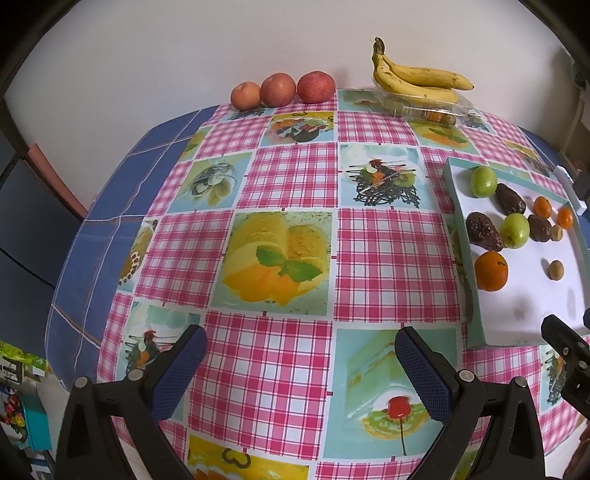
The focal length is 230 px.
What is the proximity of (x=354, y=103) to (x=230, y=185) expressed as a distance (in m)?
0.306

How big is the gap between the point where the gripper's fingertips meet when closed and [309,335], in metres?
0.062

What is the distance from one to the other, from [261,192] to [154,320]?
0.202 metres

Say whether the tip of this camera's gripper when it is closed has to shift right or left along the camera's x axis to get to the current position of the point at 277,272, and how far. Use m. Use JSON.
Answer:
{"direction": "left", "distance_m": 0.020}

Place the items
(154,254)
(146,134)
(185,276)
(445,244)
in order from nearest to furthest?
(445,244) → (185,276) → (154,254) → (146,134)

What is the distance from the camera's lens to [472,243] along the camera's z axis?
0.191 metres

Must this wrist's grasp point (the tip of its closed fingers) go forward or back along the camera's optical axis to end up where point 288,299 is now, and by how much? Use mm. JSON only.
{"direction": "forward", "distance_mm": 73}

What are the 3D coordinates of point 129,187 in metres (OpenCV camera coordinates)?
(-0.358, -0.153, 0.362)

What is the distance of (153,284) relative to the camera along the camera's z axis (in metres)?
0.235

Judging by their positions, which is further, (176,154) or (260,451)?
(176,154)

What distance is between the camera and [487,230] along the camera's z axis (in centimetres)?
17.0

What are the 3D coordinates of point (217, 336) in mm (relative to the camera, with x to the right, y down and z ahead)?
(-77, 73, 195)

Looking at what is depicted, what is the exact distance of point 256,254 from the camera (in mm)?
231

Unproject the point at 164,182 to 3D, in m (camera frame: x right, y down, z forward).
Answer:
(-0.237, -0.136, 0.332)

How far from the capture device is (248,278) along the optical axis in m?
0.219

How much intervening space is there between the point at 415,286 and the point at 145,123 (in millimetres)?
821

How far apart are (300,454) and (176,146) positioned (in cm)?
54.7

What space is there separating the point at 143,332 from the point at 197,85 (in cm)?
58.8

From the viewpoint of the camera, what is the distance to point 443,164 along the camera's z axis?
252mm

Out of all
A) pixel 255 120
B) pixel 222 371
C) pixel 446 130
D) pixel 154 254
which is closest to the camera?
pixel 222 371

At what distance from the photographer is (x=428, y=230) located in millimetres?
214

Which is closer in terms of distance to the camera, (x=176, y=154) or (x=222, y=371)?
(x=222, y=371)

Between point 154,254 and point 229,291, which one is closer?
point 229,291

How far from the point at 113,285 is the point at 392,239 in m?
0.370

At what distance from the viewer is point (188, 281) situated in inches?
9.00

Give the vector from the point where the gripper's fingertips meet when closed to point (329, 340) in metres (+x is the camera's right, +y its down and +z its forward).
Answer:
(0.026, 0.033, 0.049)

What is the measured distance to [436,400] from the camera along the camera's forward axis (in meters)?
0.060
